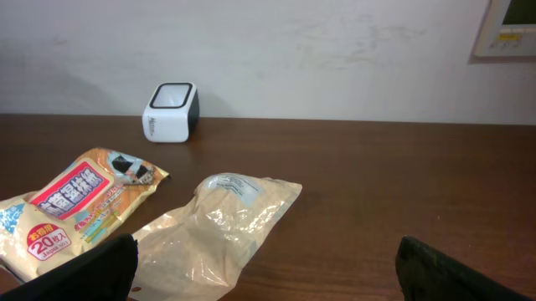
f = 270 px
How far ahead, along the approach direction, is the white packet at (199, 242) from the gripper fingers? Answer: 0.148 m more.
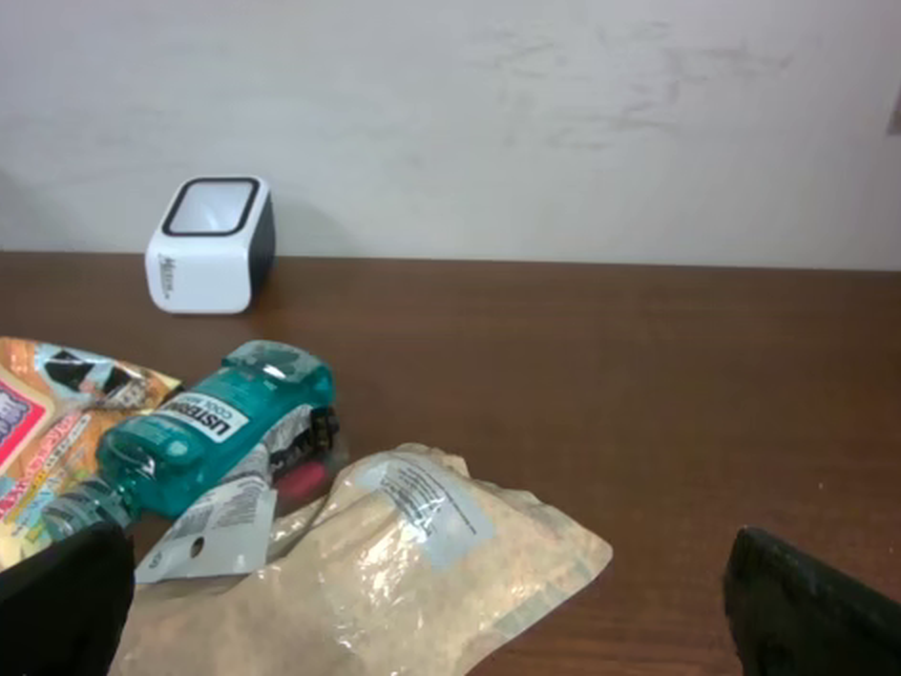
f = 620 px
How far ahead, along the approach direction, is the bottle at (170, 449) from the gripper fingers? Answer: 0.196 m more.
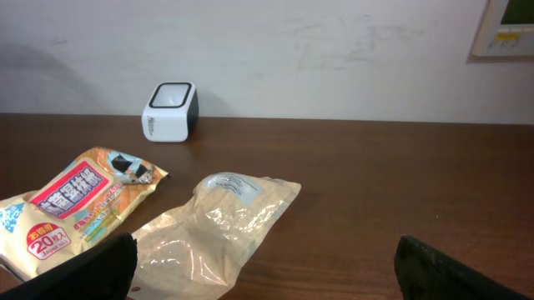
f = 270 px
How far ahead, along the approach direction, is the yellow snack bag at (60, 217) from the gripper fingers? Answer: 0.168 m more.
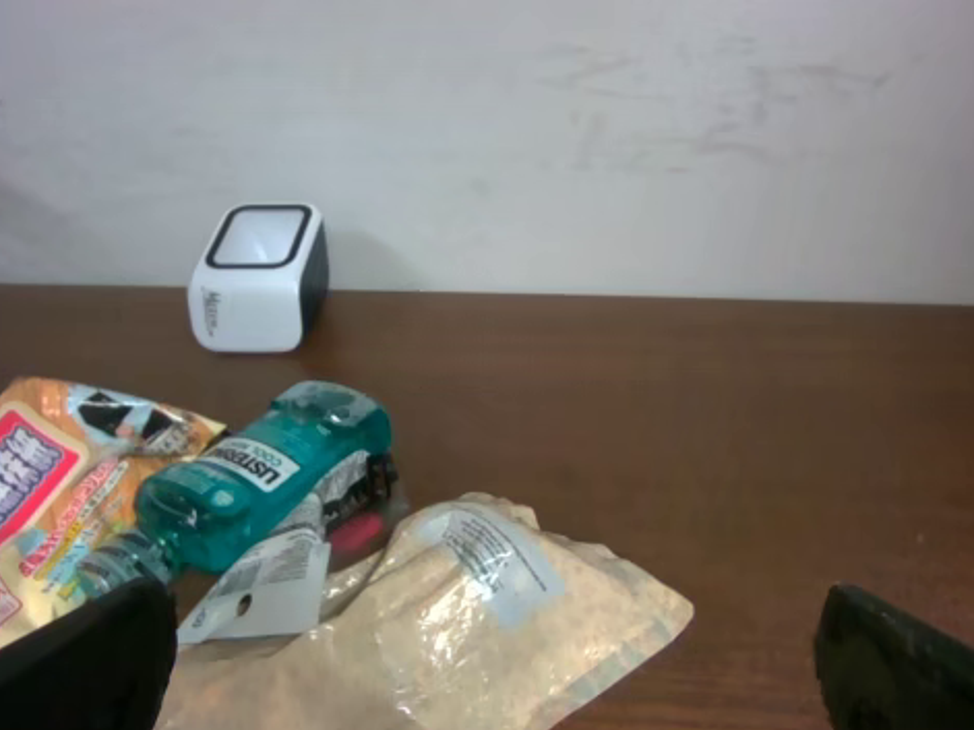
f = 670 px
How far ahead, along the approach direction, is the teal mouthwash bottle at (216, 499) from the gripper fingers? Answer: 0.195 m more.
